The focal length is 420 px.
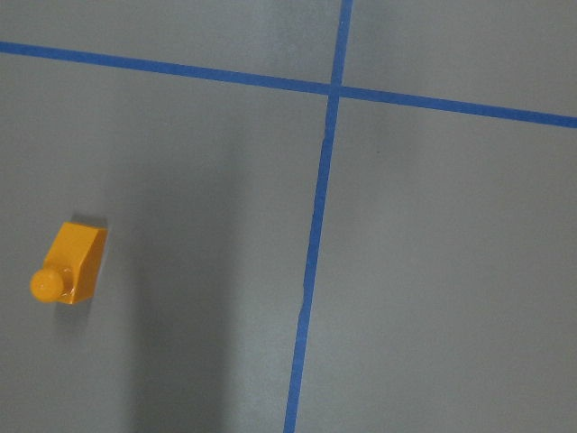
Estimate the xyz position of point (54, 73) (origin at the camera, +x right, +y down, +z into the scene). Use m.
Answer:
(-0.212, -0.128, 0.375)

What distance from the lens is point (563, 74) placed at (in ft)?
1.25

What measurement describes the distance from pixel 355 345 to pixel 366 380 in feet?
0.11

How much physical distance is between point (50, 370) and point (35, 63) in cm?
27.7

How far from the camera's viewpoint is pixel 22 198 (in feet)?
1.23

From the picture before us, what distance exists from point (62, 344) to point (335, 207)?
276 mm

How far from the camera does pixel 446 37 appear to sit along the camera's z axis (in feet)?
1.24

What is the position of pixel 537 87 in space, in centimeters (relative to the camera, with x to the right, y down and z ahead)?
(22.7, -11.6, 38.0)

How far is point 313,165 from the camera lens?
37.8 cm

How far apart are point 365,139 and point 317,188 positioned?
0.205ft

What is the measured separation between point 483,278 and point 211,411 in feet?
0.91

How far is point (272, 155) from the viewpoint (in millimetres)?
378

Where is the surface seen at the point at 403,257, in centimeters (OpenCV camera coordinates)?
(10.4, 3.9, 38.0)

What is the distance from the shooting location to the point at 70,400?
37.6 cm

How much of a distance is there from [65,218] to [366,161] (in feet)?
0.91

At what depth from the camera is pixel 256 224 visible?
377 millimetres

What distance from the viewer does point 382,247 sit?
1.244 ft

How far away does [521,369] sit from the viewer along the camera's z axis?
38.1cm
